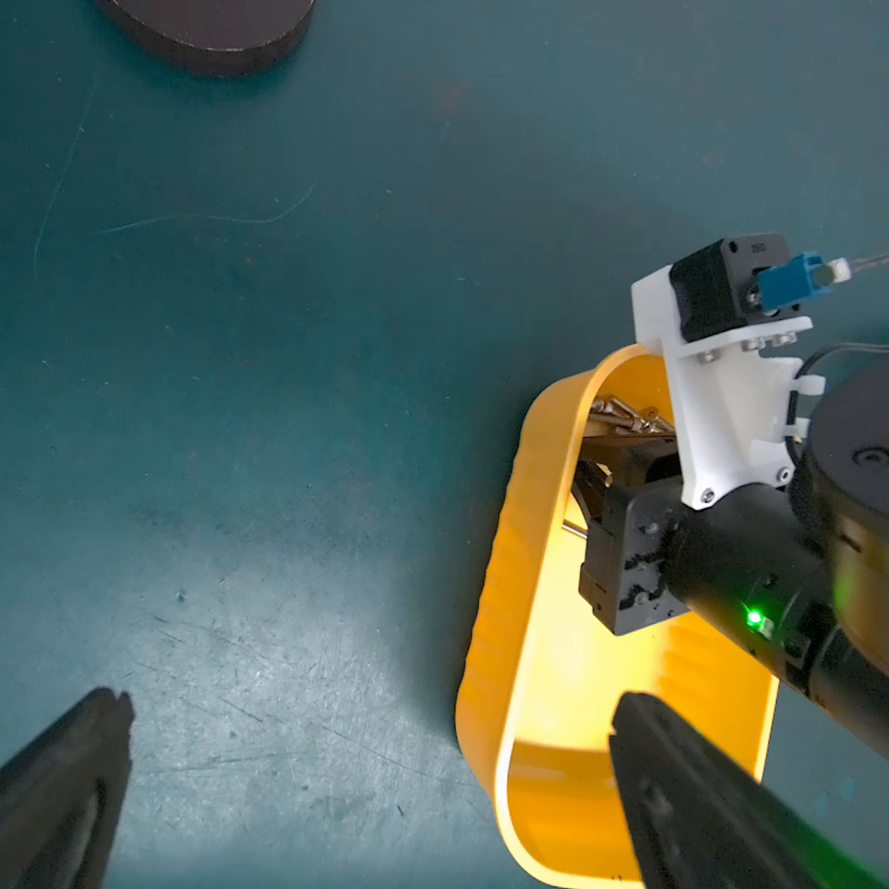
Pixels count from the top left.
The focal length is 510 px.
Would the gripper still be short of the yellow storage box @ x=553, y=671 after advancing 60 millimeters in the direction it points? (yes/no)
Yes.

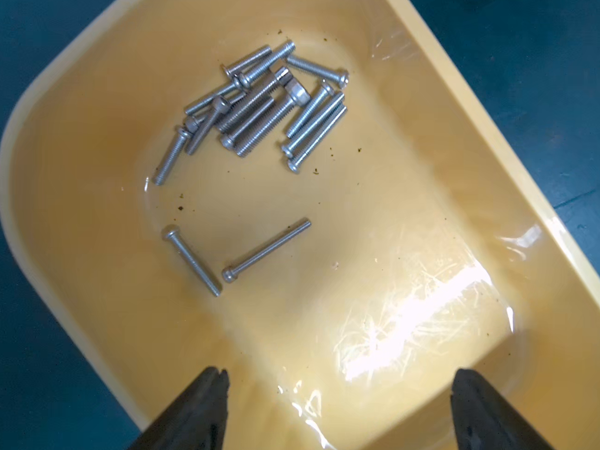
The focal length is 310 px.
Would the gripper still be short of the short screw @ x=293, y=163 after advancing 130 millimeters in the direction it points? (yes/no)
No.

